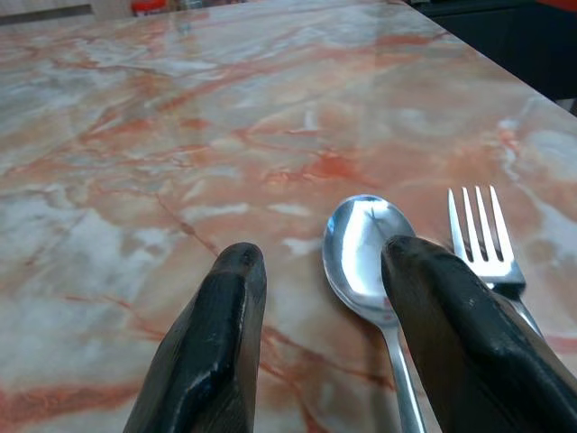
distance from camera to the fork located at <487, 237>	6.2 in.
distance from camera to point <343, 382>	4.7 in.
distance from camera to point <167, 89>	13.9 in.
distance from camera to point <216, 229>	7.3 in.
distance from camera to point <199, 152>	9.8 in.
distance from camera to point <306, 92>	12.2 in.
